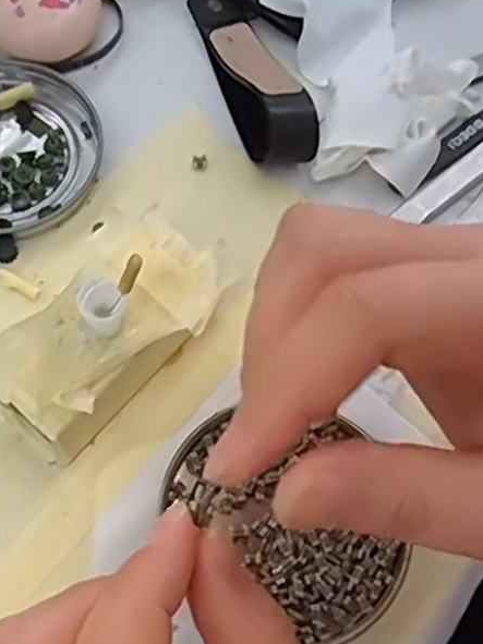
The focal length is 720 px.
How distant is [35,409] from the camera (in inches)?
8.18

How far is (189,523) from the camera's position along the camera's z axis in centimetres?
14.7

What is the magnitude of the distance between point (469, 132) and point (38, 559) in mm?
230

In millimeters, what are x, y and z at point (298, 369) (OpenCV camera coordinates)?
(11, 9, 139)

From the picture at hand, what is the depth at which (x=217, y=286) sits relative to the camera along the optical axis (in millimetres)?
232

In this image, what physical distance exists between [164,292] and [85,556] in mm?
88

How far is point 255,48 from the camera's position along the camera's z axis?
307 mm

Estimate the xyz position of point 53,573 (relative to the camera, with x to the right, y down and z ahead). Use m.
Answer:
(-0.059, 0.080, 0.218)

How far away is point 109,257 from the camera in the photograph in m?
0.23

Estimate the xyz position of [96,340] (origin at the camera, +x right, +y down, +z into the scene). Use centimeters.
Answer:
(-4.5, 0.6, 22.1)

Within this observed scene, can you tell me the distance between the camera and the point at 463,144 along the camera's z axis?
0.30m

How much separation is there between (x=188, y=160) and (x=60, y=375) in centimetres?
11.6

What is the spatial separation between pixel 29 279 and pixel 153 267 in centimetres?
5.9

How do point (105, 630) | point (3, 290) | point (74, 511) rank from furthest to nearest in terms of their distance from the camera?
point (3, 290) → point (74, 511) → point (105, 630)

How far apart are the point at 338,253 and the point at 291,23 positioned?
0.19 meters

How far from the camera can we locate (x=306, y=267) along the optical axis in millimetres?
154

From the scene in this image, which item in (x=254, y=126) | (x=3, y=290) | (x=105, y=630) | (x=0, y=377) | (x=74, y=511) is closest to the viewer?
(x=105, y=630)

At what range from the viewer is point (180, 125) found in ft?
0.98

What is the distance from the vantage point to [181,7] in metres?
0.32

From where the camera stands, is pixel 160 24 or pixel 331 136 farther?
pixel 160 24

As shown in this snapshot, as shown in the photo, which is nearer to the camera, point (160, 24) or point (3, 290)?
point (3, 290)

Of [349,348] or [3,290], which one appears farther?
[3,290]
